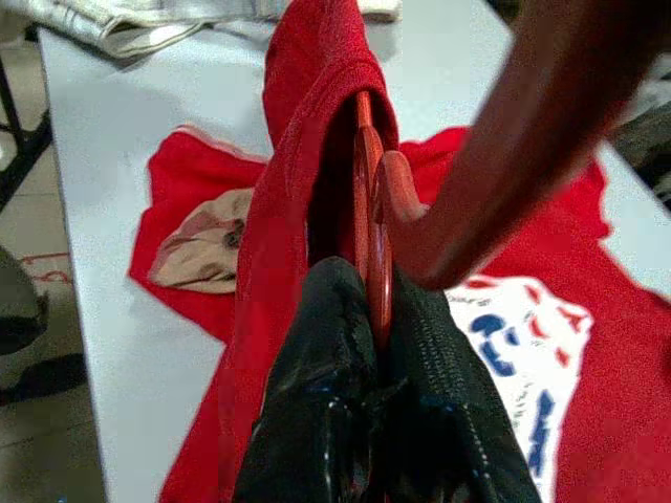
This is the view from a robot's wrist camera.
If I'm looking through this camera, how far away is pixel <306, 161>? Answer: 12.1 cm
If I'm looking through this camera, how far away is pixel <656, 421>? Answer: 27.7 cm
If I'm looking through this camera, how far away is pixel <565, 341>? Answer: 28.7 cm
If I'm looking through this camera, how far away is pixel <131, 402>? Answer: 21.7 cm
If I'm looking through this camera, how far away is pixel <102, 325>? Answer: 23.4 cm
If I'm looking through this camera, how far away is pixel <584, 193>? Answer: 46.9 cm
Range to pixel <606, 327>? Answer: 32.0 cm
